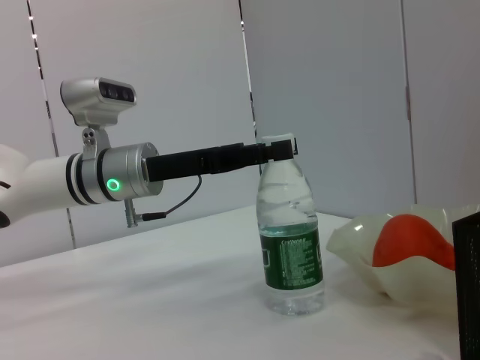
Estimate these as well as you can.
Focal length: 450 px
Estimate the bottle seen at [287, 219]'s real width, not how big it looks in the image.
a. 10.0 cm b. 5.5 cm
b

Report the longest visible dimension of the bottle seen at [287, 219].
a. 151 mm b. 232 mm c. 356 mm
a

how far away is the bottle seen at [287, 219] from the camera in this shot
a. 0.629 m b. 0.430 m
b

